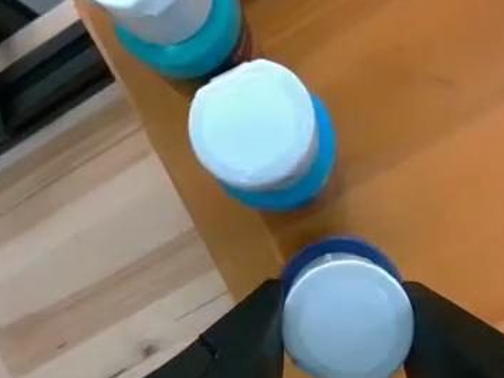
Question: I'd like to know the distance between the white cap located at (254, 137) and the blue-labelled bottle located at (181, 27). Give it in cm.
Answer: 3.7 cm

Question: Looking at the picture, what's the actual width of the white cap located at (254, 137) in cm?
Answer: 2.5 cm

